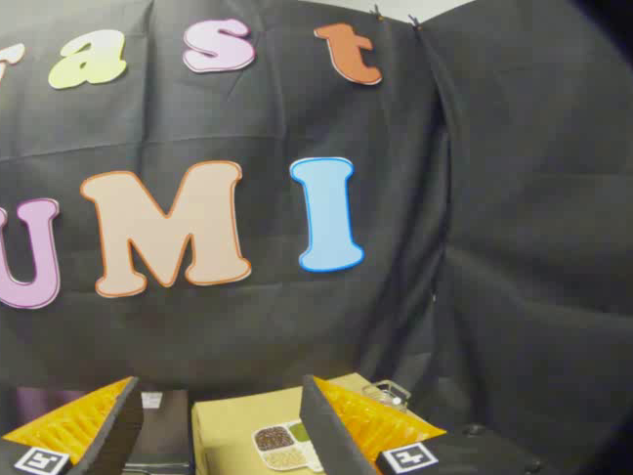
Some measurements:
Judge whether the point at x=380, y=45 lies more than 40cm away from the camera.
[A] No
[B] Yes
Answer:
B
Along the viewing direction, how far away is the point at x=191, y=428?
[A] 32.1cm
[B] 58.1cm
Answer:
A
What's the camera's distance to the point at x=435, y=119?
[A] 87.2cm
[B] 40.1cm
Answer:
A
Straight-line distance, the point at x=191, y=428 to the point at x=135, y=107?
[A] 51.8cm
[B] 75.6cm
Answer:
B
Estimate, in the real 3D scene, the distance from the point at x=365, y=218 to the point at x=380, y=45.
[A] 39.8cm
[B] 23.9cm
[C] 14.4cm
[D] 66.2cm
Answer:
D
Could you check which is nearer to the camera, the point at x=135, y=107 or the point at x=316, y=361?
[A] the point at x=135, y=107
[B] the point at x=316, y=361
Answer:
A
